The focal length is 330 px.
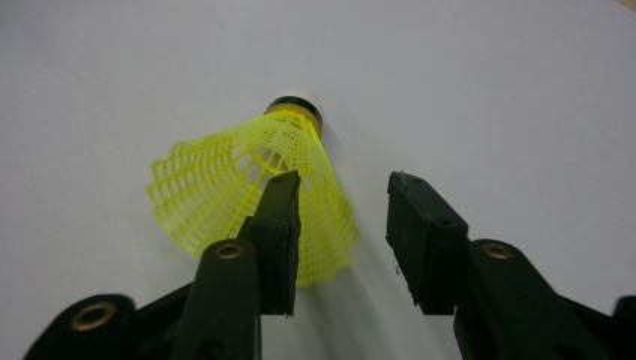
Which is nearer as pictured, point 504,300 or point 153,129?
point 504,300

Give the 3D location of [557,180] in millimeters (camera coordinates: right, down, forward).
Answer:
(117, 1, 158)

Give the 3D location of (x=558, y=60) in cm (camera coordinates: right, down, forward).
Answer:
(15.7, -7.7, 21.0)

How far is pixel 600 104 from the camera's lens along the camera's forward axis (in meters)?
0.191

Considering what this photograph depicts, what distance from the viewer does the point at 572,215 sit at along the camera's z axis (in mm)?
149

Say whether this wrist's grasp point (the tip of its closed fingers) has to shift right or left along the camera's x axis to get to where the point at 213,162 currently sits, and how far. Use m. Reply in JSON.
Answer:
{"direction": "left", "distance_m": 0.043}

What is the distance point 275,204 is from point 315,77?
0.401 ft

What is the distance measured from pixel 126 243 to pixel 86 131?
2.50 inches

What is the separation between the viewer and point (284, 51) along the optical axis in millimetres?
192

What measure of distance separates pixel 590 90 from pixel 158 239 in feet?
0.823

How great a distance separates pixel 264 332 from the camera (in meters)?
0.113

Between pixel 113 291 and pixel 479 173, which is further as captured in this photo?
pixel 479 173

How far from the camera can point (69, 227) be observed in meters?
0.126

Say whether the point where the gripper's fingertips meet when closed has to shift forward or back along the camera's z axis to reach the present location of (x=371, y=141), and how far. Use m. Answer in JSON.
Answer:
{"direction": "forward", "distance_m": 0.049}

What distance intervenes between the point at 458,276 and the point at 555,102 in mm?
172

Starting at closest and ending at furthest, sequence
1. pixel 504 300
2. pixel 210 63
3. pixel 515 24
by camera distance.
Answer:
pixel 504 300 < pixel 210 63 < pixel 515 24

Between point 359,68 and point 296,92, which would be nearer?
point 296,92

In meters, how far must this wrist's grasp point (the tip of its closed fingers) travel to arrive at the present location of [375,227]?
0.033

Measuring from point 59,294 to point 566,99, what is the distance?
0.866 ft

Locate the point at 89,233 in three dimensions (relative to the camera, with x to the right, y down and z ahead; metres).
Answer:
(-0.088, 0.021, 0.125)

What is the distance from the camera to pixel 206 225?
0.121 meters

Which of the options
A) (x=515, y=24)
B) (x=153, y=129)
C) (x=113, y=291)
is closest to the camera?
(x=113, y=291)

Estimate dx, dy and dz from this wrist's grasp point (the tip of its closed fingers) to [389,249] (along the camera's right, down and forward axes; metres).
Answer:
(0.020, 0.022, 0.020)

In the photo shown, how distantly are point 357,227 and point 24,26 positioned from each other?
216mm

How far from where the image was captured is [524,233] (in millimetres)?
142

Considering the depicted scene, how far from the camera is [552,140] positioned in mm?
173

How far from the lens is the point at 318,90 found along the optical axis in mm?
177
